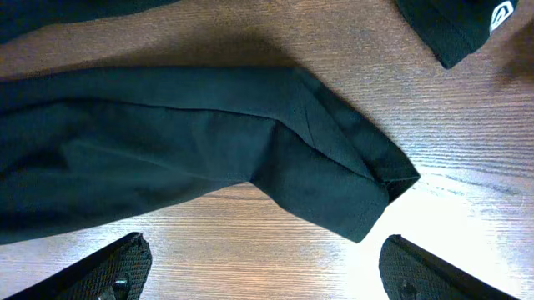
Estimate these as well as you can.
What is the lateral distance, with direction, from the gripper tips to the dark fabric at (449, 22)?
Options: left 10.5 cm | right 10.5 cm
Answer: right 10.5 cm
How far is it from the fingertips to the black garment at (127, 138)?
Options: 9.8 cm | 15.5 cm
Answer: 15.5 cm
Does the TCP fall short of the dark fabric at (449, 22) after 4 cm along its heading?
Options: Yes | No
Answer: Yes
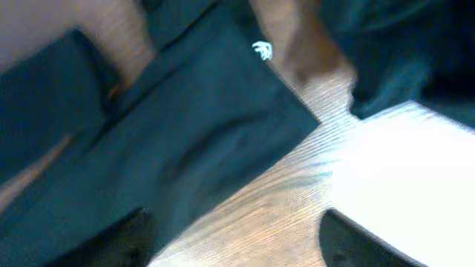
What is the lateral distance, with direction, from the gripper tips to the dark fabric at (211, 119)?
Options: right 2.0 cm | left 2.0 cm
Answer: left 2.0 cm
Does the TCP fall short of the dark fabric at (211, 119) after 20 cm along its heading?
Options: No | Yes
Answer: No
